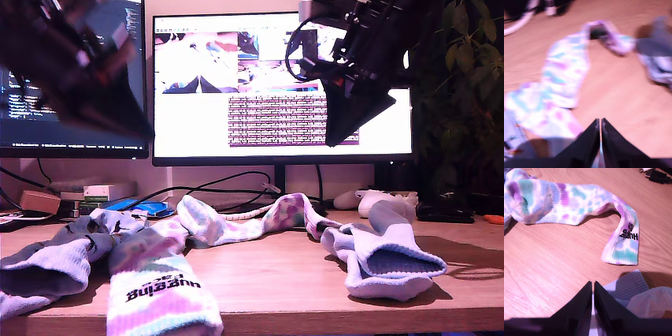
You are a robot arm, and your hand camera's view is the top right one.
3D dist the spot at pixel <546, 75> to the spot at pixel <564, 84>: 28 mm
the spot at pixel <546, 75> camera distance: 250 mm
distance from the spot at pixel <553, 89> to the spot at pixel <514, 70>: 131 mm
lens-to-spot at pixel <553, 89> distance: 234 mm
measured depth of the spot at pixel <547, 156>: 243 mm
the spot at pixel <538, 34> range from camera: 386 mm
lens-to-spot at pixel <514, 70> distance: 326 mm
